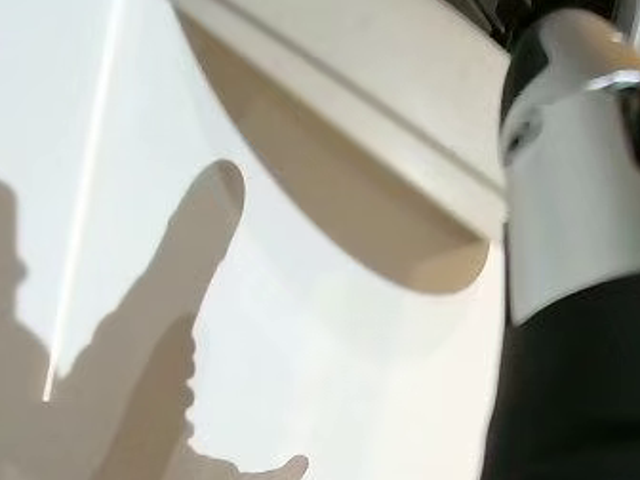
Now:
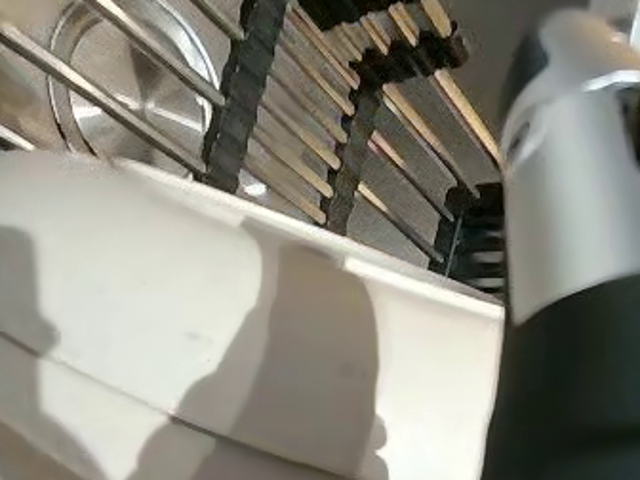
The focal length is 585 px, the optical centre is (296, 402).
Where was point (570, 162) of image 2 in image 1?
on the gripper
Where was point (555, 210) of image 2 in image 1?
on the gripper
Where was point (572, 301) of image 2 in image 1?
on the gripper
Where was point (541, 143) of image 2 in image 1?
on the gripper
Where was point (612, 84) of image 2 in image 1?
on the gripper
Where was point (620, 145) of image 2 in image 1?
on the gripper
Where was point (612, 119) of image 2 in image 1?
on the gripper
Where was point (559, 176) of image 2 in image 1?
on the gripper
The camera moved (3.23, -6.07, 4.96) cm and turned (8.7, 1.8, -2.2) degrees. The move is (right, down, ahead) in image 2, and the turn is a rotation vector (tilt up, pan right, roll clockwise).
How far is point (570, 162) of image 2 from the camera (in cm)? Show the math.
In image 1: it moves with the camera, so can't triangulate
Estimated depth: about 7.2 cm
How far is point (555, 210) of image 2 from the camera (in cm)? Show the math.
In image 1: it moves with the camera, so can't triangulate
Estimated depth: about 7.2 cm
